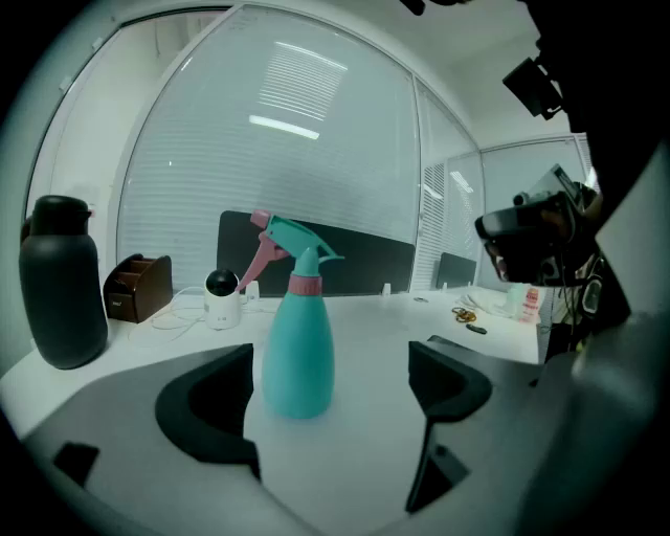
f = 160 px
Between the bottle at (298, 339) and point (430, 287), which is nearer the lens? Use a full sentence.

In the depth comparison of point (430, 287) and the bottle at (298, 339), the closer one is the bottle at (298, 339).

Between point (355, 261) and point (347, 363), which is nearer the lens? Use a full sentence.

In the depth comparison of point (347, 363) and point (355, 261), the closer one is point (347, 363).

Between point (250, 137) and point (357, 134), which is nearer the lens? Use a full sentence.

In the depth comparison of point (357, 134) and point (250, 137), the closer one is point (250, 137).

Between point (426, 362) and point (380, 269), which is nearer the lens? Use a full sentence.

In the depth comparison of point (380, 269) and point (426, 362), the closer one is point (426, 362).

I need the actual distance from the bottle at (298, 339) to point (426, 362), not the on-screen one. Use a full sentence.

The actual distance between the bottle at (298, 339) and point (426, 362) is close to 8.8 centimeters.

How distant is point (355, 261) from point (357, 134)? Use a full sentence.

A straight line from point (357, 134) to point (355, 261) would be 53.9 centimeters long.

